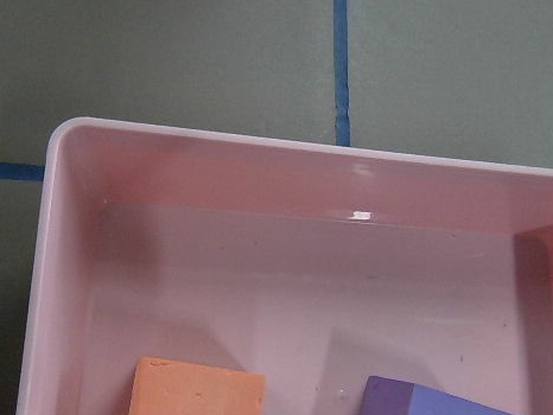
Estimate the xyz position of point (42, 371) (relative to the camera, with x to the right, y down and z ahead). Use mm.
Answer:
(-98, 69, 226)

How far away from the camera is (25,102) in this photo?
338mm

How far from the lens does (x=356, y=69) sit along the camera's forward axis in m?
0.395

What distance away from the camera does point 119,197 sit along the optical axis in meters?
0.327

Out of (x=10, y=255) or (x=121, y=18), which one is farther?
(x=121, y=18)

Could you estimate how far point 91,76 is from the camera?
351 mm

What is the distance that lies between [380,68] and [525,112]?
0.380ft

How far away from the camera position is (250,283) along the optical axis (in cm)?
33.9

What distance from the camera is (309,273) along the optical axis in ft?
1.145

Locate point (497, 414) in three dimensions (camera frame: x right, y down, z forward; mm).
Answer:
(117, 110, 289)

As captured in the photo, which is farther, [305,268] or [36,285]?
[305,268]

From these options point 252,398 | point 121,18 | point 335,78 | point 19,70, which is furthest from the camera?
point 335,78

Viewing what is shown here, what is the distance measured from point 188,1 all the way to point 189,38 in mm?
27

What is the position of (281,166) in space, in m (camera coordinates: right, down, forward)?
(0.003, -0.020, 0.279)

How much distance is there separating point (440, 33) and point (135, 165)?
26.0cm

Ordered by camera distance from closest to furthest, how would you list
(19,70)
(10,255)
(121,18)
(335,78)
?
(10,255)
(19,70)
(121,18)
(335,78)

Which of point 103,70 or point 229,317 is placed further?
point 103,70

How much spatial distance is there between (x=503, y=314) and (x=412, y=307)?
0.217 ft

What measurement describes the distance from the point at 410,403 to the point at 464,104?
0.226 meters

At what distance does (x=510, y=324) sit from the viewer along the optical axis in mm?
371

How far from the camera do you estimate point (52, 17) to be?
35.5cm

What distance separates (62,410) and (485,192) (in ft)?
0.817

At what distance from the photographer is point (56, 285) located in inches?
9.39
